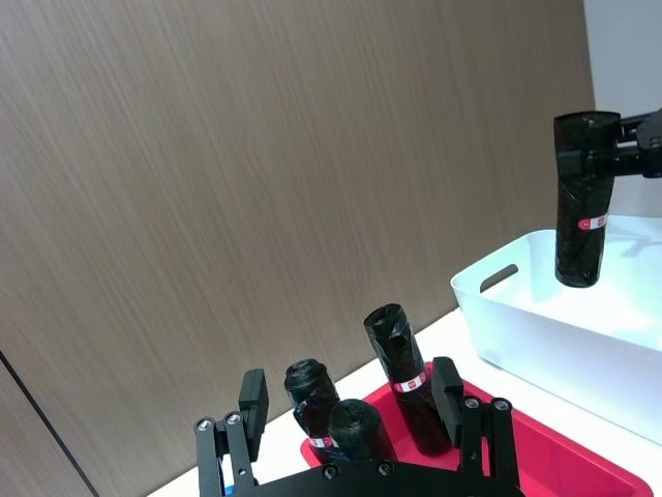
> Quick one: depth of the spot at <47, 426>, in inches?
That's 17.9 in.
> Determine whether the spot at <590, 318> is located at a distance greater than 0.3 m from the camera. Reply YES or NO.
YES.
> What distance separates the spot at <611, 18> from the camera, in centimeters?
Looks like 69.4 cm.
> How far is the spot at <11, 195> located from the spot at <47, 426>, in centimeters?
25.9 cm
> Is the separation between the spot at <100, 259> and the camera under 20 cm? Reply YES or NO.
NO.
